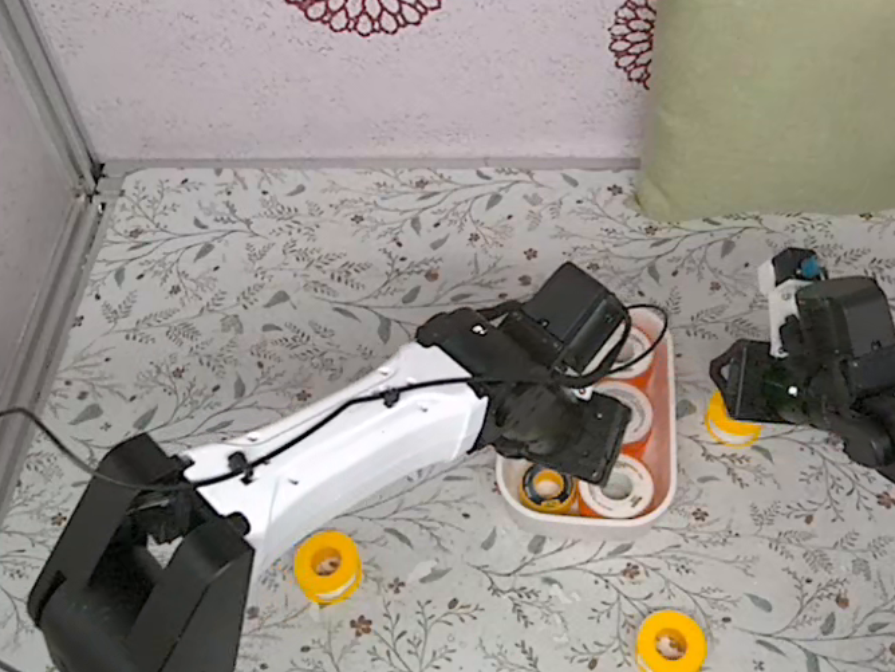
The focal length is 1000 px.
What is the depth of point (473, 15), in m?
1.131
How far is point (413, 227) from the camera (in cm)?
118.1
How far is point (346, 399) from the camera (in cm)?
55.6
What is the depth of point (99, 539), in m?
0.479
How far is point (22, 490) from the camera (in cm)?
96.9
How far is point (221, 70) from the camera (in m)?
1.175
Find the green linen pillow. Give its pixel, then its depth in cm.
(769, 89), 103.5 cm
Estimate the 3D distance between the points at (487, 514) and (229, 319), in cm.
36.8
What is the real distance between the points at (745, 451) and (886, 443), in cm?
32.9
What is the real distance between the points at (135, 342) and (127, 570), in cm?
62.3
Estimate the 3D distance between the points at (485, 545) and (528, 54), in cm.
56.7
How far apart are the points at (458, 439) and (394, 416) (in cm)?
5.8
